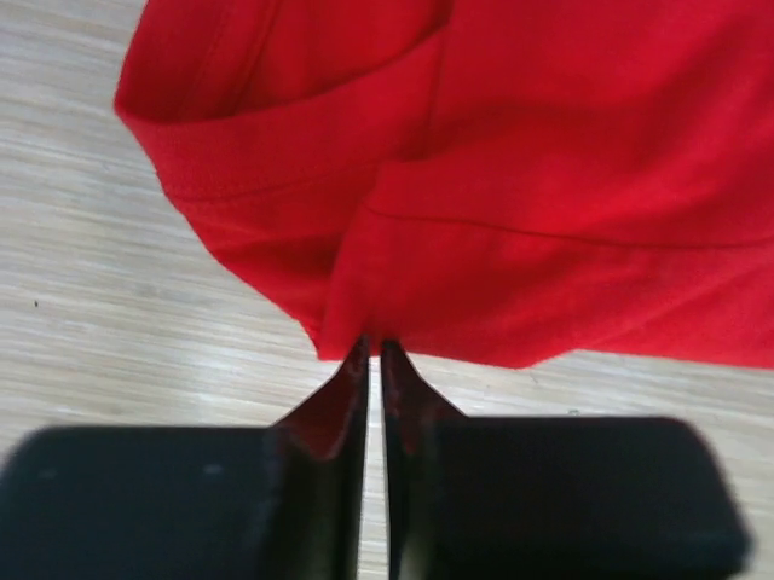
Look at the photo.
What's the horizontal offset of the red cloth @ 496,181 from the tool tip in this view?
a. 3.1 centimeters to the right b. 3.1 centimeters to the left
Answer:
a.
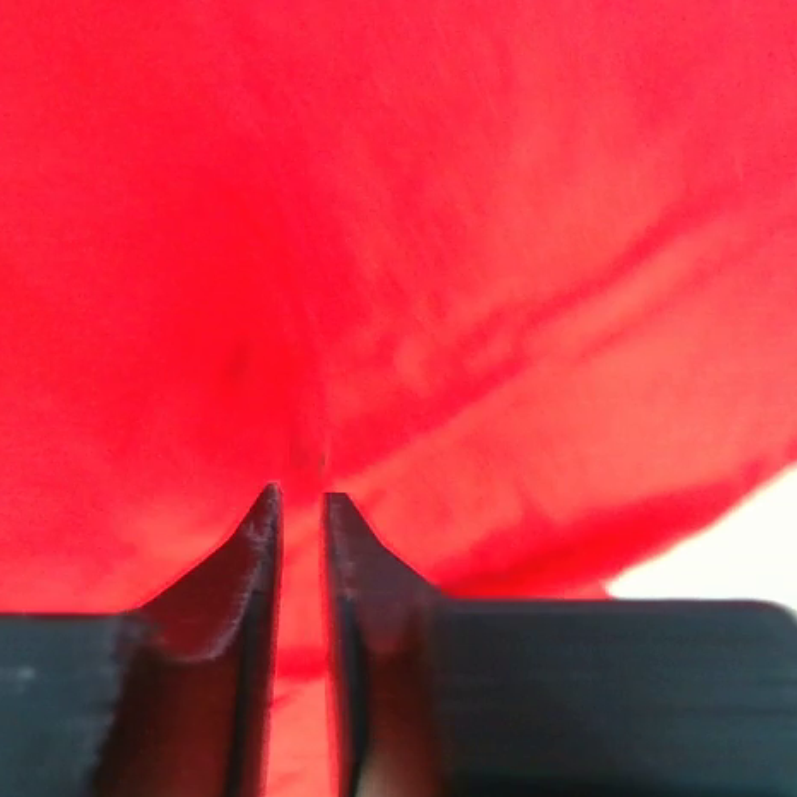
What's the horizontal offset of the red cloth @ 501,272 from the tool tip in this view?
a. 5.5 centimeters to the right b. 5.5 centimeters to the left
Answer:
a.
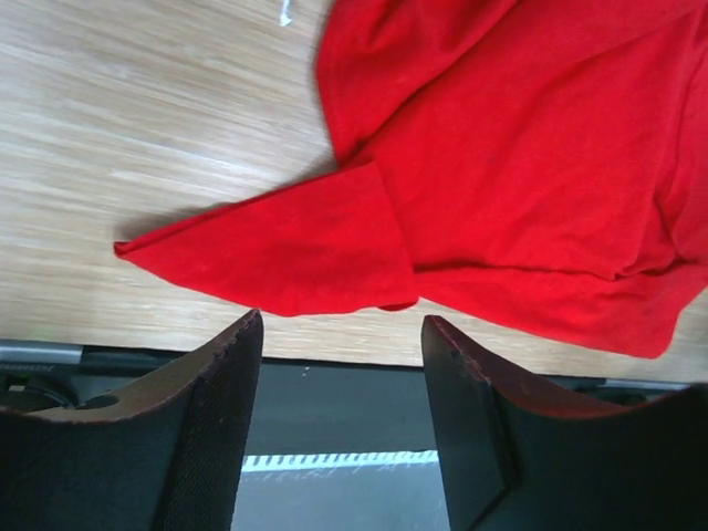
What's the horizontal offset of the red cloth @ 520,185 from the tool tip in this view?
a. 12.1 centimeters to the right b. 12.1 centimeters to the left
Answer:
a.
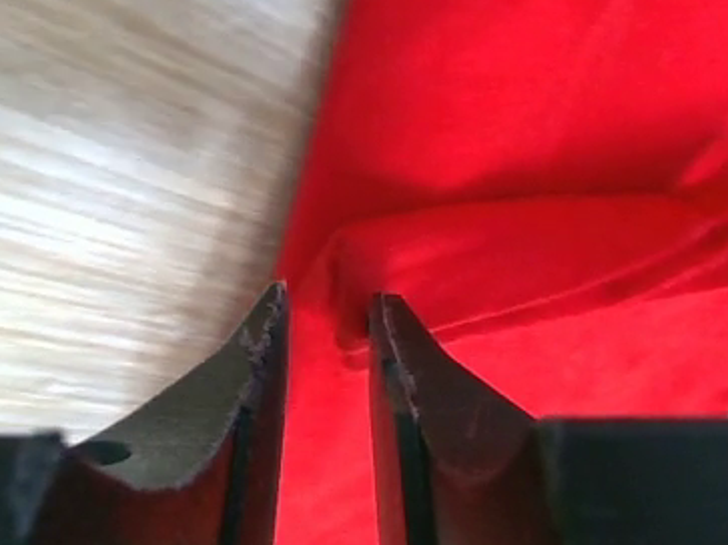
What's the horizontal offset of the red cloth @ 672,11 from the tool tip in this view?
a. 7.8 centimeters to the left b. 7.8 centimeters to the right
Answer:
b.
